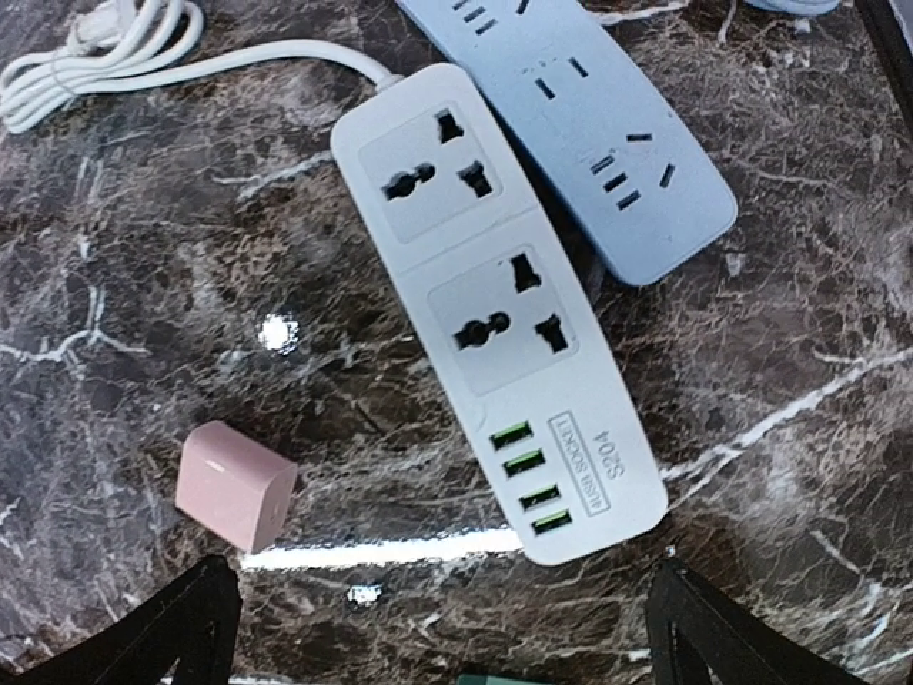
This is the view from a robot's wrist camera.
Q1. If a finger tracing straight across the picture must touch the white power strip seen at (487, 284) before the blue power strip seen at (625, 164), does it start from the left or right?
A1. left

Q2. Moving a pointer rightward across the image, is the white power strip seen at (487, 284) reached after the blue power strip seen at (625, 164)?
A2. no

